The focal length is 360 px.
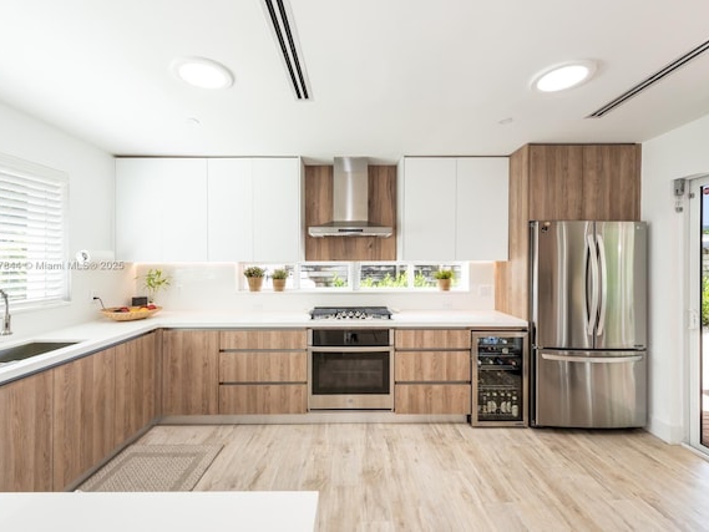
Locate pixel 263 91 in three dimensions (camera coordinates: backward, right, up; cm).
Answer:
(-214, -54, 104)

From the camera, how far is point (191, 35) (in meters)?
1.64

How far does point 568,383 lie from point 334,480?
205 cm

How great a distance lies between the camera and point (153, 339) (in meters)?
3.06

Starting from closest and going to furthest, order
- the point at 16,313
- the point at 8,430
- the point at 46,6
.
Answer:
the point at 46,6 < the point at 8,430 < the point at 16,313

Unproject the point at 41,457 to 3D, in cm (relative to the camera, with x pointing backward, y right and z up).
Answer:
(-199, -170, -105)

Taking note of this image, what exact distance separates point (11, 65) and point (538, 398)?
13.6 ft

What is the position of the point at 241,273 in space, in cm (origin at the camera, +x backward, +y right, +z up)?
(-384, -121, -8)

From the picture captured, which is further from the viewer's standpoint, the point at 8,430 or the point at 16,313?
the point at 16,313

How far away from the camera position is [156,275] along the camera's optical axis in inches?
147

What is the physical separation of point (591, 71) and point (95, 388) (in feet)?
11.6

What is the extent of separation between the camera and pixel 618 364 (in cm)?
290

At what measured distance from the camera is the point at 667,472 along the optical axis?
7.86 feet

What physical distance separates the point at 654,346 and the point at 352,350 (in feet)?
8.28

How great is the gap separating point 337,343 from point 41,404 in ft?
6.40

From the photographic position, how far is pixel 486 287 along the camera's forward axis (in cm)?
379

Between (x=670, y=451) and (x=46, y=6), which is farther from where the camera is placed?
(x=670, y=451)

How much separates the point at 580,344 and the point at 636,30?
2257 mm

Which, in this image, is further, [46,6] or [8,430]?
[8,430]

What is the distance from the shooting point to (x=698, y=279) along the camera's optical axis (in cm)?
267

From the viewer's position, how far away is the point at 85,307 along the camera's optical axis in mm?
3127

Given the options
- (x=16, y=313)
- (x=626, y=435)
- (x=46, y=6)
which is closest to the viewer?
(x=46, y=6)

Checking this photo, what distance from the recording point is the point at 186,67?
189cm
